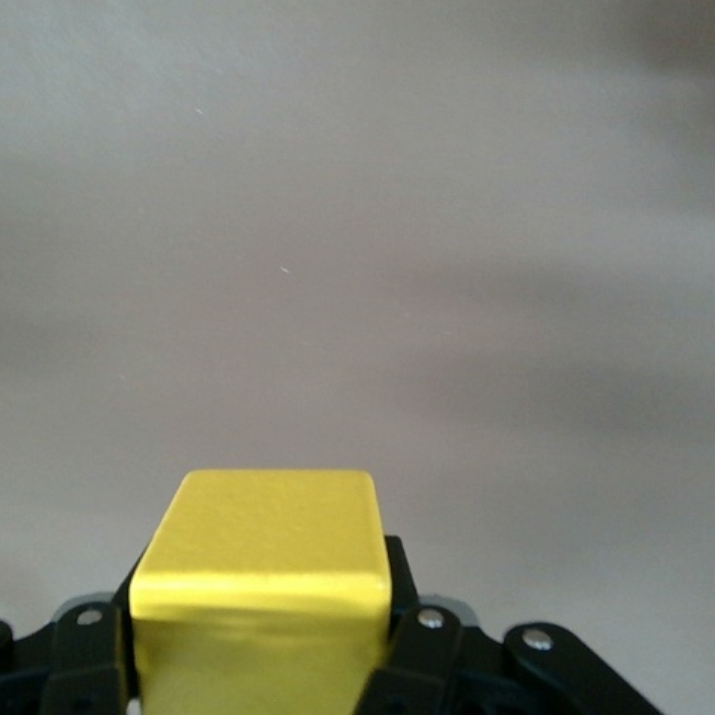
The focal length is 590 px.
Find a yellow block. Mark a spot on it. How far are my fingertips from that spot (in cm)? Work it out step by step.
Where the fingertips would meet: at (280, 567), depth ≈ 16.4 cm
Yellow block: at (260, 586), depth ≈ 11.1 cm
Ahead = object depth - fingertip depth = 11.1 - 16.4 = -5.3 cm
Right of the fingertips ≈ 0.0 cm
Down from the fingertips ≈ -1.6 cm
Total distance = sqrt(ahead^2 + right^2 + down^2) = sqrt((-5.3)^2 + 0.0^2 + (-1.6)^2) = 5.5 cm
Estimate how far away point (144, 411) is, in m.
0.566
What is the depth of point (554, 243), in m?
0.490
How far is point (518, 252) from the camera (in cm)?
49.4
